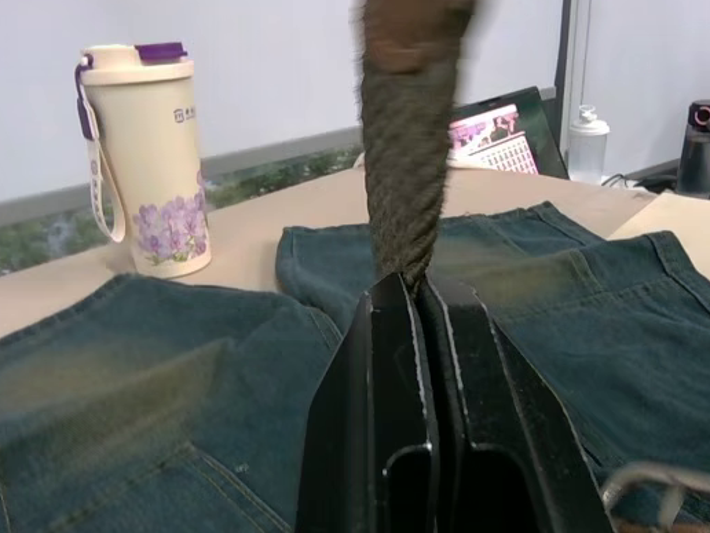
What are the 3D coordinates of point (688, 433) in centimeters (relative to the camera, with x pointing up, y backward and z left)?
(-7.8, -24.7, -15.6)

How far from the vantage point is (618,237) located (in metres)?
0.49

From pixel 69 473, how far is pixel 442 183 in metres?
0.24

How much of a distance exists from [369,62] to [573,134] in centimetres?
112.1

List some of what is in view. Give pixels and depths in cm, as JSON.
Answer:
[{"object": "braided belt", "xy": [407, 161], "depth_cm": 8.3}]

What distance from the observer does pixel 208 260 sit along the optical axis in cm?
47.0

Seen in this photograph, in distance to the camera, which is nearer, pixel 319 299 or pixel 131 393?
pixel 131 393

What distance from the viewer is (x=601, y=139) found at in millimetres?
1061

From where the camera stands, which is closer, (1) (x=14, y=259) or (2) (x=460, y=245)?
(2) (x=460, y=245)

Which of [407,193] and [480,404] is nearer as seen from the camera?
[480,404]

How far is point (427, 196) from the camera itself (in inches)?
3.29

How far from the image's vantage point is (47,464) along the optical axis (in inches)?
9.80

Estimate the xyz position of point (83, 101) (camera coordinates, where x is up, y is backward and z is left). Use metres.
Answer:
(0.122, -0.400, 0.201)

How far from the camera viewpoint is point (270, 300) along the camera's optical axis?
0.36m

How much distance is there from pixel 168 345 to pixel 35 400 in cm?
7.5

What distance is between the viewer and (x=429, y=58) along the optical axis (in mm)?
77

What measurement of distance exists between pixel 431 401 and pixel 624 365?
0.28 meters

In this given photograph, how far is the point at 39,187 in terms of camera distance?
64.4cm
